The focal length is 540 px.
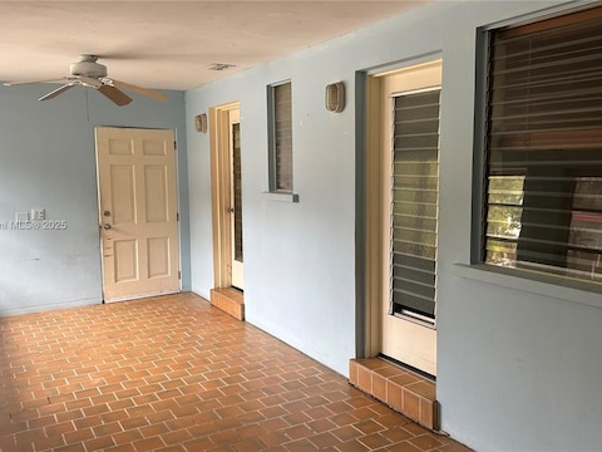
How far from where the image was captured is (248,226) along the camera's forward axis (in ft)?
16.4

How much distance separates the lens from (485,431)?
2749mm

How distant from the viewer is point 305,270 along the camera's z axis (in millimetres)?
4176

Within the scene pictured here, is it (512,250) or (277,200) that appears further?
(277,200)

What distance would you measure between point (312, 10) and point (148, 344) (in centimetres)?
299

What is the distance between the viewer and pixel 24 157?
542 cm

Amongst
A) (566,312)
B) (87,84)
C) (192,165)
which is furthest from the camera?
(192,165)

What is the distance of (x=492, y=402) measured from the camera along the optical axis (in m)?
2.70

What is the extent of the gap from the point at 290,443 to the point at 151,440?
754 mm

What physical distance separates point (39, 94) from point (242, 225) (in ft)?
7.96

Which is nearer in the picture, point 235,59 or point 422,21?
point 422,21

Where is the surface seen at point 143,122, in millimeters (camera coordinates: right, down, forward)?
(-1726, -1135, 5977)

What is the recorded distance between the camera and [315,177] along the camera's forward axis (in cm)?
396

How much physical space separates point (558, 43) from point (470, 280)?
1180mm

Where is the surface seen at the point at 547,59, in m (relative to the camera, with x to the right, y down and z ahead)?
(1.12, -0.76, 2.46)

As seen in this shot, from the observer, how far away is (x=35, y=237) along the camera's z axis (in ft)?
18.3

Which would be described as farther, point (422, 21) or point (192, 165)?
point (192, 165)

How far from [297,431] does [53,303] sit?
12.3ft

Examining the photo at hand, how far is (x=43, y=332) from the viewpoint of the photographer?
4.95 meters

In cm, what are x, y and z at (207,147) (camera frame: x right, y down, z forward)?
(-98, -82, 572)

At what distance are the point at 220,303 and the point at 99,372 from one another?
1.79m

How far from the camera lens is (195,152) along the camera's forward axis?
602 centimetres

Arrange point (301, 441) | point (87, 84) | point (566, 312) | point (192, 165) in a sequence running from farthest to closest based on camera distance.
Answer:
point (192, 165) > point (87, 84) > point (301, 441) > point (566, 312)
